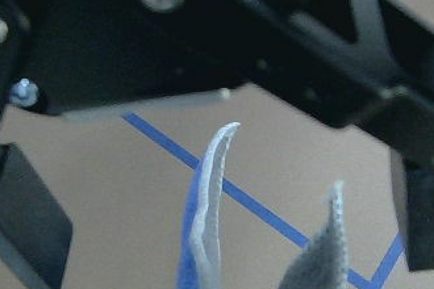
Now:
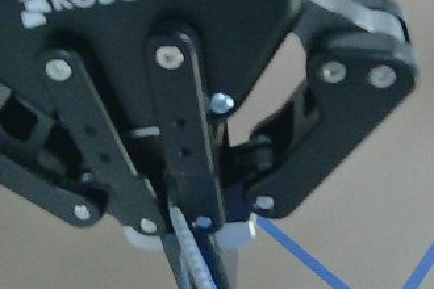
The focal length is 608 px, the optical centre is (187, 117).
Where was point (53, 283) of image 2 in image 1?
[6, 282]
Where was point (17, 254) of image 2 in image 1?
out of view
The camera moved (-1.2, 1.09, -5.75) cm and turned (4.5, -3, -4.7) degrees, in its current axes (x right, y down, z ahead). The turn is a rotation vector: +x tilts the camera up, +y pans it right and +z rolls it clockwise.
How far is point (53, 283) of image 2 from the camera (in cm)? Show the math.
Match in image 1: (6, 282)
Lens distortion: small
With the camera's turn undone = (6, 282) rotated by (-4.5, 3, 4.7) degrees = (21, 317)
Parallax in y = 317 - 283 = 34 px
Pixels from centre = 317 - 117 = 200 px
Depth = (focal length * move down - pixels from centre * move ahead) / parallax = (608 * 1.09 - 200 * (-5.75)) / 34 = (662.72 - (-1150)) / 34 = 1812.72 / 34 = 53.3 cm
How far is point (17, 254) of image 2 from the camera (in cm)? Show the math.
Match in image 1: out of view, so can't triangulate
Depth: about 53.7 cm
